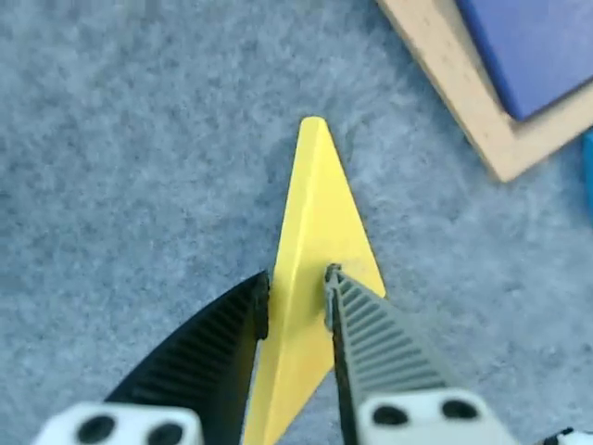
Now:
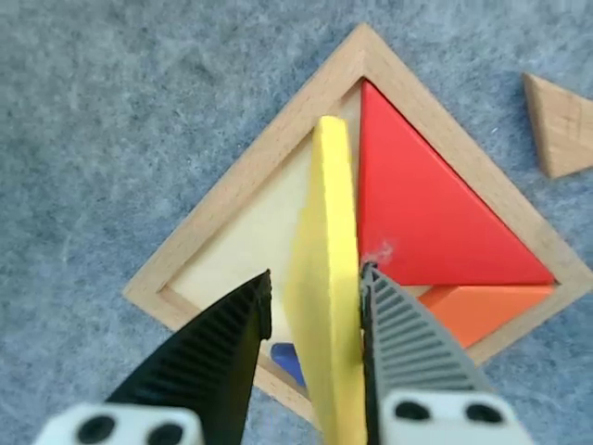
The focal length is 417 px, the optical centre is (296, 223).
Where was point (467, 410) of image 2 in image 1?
on the gripper
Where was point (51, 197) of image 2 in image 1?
out of view
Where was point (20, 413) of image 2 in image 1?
out of view
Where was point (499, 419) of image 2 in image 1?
on the gripper
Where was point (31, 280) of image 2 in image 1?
out of view
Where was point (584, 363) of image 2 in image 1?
out of view
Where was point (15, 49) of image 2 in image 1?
out of view
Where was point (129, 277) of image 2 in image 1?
out of view
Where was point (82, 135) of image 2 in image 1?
out of view
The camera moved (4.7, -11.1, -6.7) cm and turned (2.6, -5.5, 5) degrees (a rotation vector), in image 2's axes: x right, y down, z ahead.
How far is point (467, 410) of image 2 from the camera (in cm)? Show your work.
In image 1: it moves with the camera, so can't triangulate
Estimated depth ≈ 7.4 cm
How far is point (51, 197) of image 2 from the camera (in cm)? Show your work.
In image 1: out of view, so can't triangulate
Estimated depth ≈ 14.6 cm
